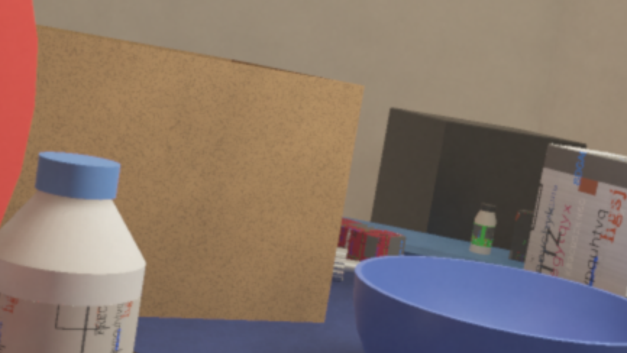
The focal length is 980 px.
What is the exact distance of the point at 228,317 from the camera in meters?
0.67

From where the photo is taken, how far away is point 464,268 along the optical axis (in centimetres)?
59.7

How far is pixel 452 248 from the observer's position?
1963 millimetres

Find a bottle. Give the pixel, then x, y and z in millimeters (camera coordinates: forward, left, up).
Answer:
(54, 336), at (374, 95, -59)

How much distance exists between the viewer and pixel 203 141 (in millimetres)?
641

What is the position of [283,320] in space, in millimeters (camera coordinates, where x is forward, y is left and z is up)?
(684, 21, -100)

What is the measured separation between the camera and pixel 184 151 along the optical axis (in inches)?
25.08

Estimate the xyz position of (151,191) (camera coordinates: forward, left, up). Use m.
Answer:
(0.633, 0.101, -0.010)

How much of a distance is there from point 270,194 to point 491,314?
17.1 cm

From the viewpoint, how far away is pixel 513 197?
229.8 centimetres

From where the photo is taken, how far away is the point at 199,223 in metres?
0.65

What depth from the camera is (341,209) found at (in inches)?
27.04
